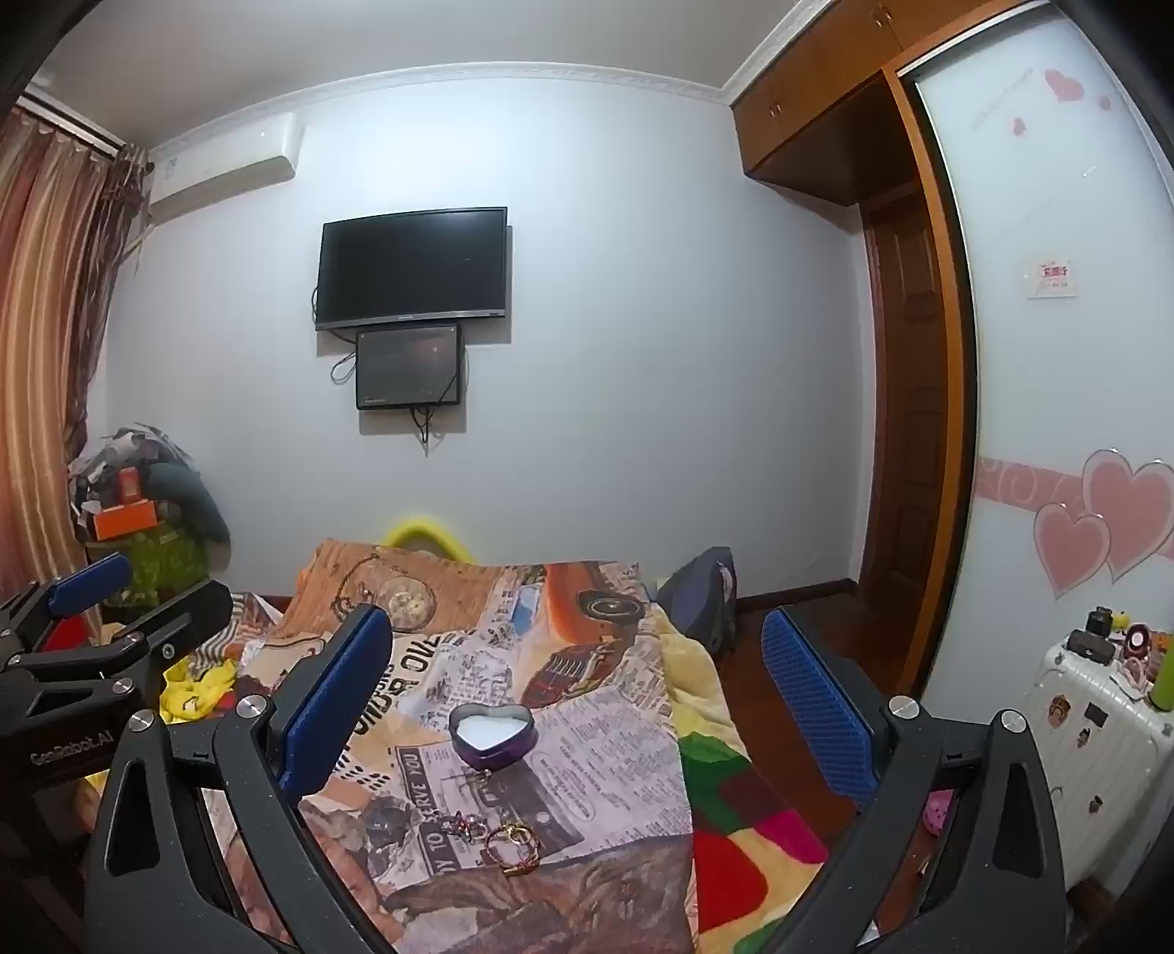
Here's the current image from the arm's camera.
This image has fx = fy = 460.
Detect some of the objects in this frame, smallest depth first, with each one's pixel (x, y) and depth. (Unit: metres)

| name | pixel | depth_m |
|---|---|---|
| gold bracelet | [519, 833] | 0.321 |
| purple heart-shaped box | [490, 737] | 0.451 |
| yellow cloth | [695, 695] | 0.676 |
| black flat screen television | [451, 263] | 1.446 |
| small black monitor | [420, 365] | 1.489 |
| dark blue backpack | [698, 599] | 1.584 |
| brown wooden door | [909, 462] | 1.599 |

